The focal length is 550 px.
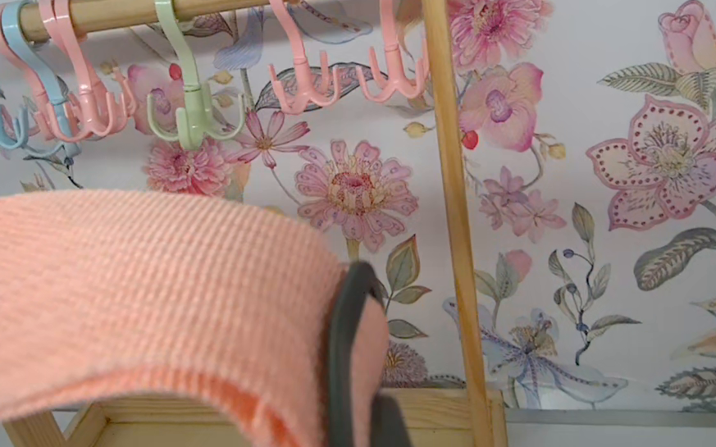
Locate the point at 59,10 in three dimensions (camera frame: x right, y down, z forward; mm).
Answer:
(-229, -153, 397)

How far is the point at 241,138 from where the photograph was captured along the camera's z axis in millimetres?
662

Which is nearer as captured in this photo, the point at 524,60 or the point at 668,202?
the point at 524,60

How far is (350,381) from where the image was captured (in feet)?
0.28

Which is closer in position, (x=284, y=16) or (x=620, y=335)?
(x=284, y=16)

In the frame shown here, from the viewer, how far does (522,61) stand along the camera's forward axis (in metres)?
0.56

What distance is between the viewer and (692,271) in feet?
2.13

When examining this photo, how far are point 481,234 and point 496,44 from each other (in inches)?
8.67

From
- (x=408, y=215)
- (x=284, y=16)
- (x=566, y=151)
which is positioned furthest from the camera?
(x=408, y=215)

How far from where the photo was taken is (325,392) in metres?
0.09

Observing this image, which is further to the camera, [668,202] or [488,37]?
[668,202]

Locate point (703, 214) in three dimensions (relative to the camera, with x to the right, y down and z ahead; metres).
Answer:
(0.375, -0.014, 0.610)

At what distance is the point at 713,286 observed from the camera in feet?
2.14

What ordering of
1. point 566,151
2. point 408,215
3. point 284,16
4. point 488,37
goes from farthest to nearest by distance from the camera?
point 408,215 → point 566,151 → point 488,37 → point 284,16

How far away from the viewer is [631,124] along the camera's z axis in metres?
0.57

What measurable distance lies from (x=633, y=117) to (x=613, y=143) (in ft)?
0.10

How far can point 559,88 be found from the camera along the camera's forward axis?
0.57 metres

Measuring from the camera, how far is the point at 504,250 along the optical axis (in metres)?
0.68

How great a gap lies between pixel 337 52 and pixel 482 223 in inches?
10.07

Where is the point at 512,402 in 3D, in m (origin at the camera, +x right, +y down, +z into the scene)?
(0.201, 0.209, 0.773)

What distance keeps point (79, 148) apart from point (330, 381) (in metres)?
0.72

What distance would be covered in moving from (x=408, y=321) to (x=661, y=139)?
0.37m

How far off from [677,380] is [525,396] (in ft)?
0.60
